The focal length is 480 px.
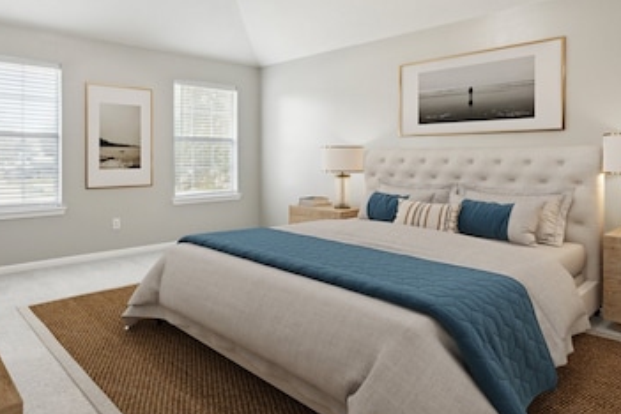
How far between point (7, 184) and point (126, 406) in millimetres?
3419

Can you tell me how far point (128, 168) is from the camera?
5.55m

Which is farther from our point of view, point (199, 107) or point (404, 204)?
point (199, 107)

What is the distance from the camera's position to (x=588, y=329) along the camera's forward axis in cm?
308

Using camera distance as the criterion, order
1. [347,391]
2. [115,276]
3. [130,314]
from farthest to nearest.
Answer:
[115,276] → [130,314] → [347,391]

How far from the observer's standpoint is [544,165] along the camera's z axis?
364cm

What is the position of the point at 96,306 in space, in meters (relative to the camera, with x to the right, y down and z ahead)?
(-1.61, 0.73, 3.87)

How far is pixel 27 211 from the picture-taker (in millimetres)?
4947

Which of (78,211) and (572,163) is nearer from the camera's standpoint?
(572,163)

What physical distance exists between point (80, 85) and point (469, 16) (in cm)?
403

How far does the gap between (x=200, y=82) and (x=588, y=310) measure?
485cm

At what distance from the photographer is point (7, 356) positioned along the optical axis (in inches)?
120

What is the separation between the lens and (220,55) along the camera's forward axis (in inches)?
237

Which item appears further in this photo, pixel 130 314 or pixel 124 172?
pixel 124 172

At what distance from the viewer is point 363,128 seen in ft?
17.1

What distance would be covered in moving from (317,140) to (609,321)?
359cm

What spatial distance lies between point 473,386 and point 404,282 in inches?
21.7

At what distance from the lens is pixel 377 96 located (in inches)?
198

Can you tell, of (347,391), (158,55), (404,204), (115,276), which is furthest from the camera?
(158,55)

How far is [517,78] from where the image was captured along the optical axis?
3871 mm

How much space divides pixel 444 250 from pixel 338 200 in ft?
8.21

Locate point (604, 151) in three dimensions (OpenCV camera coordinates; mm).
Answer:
(2004, -385, 3093)

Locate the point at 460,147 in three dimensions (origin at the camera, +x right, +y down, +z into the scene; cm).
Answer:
(141, -56, 432)
